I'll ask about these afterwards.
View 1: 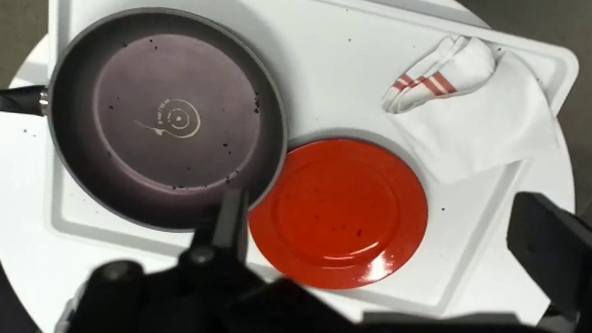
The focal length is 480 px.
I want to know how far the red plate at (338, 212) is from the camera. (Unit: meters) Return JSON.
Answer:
{"value_m": 0.711}
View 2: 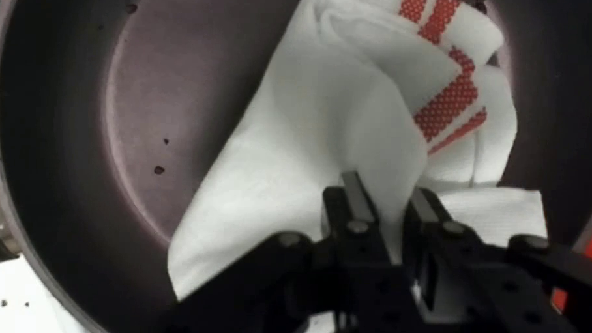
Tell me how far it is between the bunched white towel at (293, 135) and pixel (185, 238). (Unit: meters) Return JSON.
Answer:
{"value_m": 0.054}
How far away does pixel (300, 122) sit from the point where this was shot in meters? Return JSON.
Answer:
{"value_m": 0.166}
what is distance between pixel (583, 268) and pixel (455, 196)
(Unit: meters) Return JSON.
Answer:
{"value_m": 0.053}
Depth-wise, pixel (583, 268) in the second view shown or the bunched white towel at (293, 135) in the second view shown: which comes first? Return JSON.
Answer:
{"value": "pixel (583, 268) in the second view shown"}
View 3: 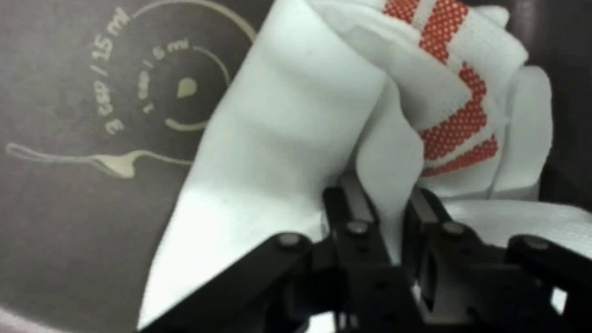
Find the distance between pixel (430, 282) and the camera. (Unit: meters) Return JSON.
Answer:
{"value_m": 0.131}
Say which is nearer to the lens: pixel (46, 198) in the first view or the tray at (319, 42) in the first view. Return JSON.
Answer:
{"value": "tray at (319, 42) in the first view"}
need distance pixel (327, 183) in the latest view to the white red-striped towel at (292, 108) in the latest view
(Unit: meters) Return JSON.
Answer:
{"value_m": 0.029}
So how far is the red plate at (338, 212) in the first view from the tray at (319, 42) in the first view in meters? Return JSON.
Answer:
{"value_m": 0.251}
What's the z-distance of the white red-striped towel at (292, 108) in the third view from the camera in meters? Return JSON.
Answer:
{"value_m": 0.159}
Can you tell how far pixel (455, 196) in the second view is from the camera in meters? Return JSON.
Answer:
{"value_m": 0.164}
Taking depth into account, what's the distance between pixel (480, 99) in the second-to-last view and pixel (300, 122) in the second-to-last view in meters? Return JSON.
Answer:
{"value_m": 0.062}
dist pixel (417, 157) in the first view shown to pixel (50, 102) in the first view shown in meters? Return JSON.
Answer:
{"value_m": 0.493}
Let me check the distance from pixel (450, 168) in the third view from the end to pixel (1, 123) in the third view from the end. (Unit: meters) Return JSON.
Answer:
{"value_m": 0.648}
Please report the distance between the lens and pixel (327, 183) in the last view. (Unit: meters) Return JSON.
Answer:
{"value_m": 0.165}
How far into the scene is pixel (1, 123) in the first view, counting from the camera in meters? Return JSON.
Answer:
{"value_m": 0.691}
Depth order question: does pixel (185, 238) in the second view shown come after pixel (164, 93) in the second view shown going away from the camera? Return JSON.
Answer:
{"value": false}
